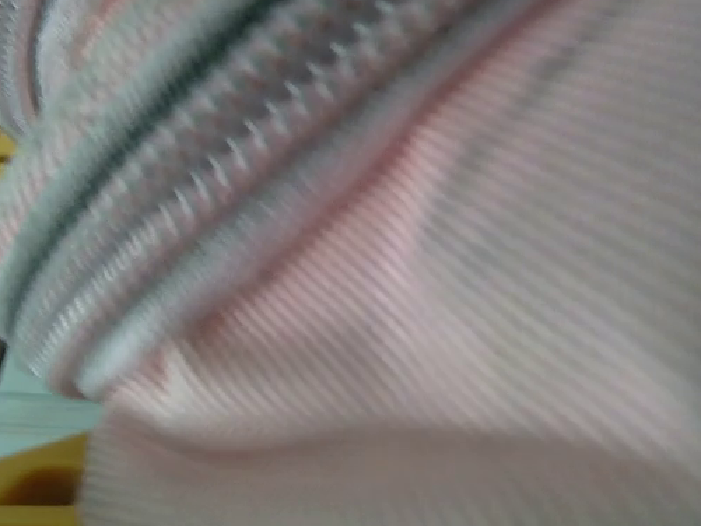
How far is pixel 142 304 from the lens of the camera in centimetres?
6.4

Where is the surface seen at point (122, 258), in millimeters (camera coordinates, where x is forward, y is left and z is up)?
(62, 26, 1)

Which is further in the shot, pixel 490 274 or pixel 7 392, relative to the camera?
pixel 7 392

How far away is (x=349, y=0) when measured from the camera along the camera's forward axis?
0.176ft

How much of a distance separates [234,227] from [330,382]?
0.79 inches

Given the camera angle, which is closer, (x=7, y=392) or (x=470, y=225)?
(x=470, y=225)

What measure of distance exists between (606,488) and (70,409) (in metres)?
0.78

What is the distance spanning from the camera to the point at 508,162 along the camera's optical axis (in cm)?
5.5

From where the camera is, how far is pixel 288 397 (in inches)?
2.46

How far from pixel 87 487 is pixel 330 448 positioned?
3.0cm

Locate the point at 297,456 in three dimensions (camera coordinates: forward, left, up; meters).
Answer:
(0.062, 0.006, -0.022)

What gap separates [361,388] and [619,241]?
0.03m

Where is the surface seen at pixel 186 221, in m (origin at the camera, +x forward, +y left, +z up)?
(0.060, 0.018, 0.005)

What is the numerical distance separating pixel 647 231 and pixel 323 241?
0.104 feet

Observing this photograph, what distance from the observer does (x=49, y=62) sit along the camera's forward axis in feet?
0.23

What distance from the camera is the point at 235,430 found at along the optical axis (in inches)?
2.52

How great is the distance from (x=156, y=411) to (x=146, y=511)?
1.1cm

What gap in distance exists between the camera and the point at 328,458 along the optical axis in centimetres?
6.1

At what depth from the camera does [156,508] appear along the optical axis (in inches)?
2.45

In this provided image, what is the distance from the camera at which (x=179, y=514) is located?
0.06m
